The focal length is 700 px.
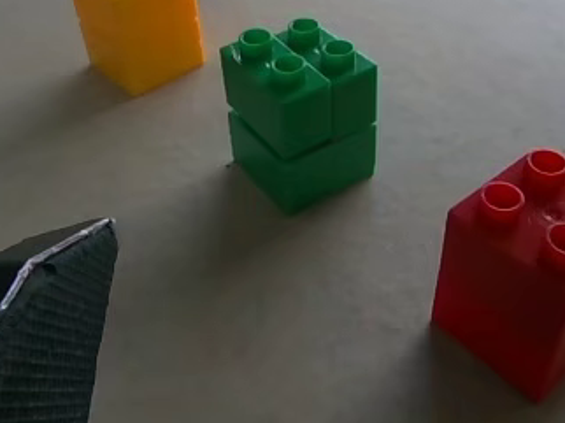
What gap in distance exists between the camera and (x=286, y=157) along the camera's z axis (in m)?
0.18

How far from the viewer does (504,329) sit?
0.488 ft

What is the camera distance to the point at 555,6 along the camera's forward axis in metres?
0.27

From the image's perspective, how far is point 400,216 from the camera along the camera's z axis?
19.3 cm

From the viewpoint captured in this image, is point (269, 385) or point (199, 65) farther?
point (199, 65)

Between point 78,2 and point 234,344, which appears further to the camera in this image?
point 78,2

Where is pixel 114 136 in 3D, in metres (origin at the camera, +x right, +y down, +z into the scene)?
(-0.054, -0.024, 0.225)

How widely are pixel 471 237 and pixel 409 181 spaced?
6.0cm

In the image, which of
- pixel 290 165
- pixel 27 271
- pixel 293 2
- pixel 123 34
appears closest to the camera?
pixel 27 271

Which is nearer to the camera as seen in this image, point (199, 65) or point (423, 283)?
point (423, 283)

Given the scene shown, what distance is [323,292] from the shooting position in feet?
0.58

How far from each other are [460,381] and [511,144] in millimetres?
86

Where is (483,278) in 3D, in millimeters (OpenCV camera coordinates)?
(42, 14, 147)

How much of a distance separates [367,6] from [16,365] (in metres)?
0.23

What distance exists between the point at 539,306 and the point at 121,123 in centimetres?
14.6

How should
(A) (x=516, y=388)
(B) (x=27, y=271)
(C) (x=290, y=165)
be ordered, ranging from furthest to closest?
(C) (x=290, y=165) > (A) (x=516, y=388) > (B) (x=27, y=271)

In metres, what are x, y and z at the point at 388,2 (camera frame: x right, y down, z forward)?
(0.043, -0.085, 0.278)

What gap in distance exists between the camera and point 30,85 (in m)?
0.25

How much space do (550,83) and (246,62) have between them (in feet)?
0.38

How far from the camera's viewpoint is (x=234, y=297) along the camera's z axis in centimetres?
17.6

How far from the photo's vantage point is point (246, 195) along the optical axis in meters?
0.20

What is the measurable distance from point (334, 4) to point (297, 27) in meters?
0.10

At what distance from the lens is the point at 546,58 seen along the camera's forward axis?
24.4 cm
